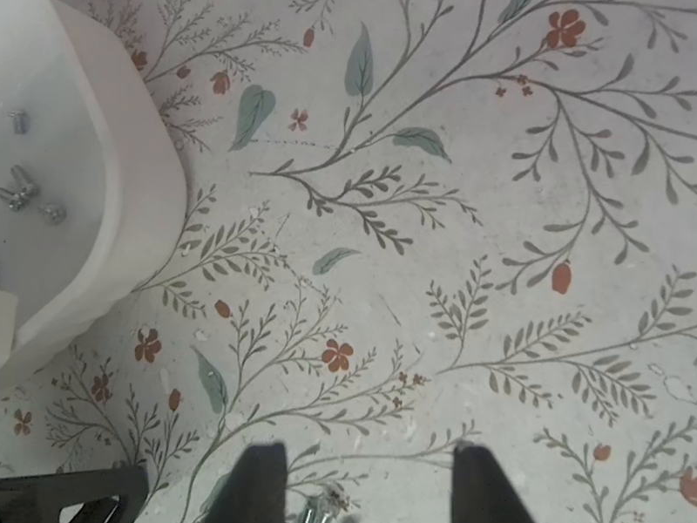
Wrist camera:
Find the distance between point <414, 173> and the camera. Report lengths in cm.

25.5

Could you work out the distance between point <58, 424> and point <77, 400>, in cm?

1.8

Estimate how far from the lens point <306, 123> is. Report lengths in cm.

27.4

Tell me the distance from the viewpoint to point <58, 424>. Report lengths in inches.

13.3

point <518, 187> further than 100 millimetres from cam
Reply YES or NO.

YES

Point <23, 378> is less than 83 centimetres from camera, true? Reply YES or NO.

YES

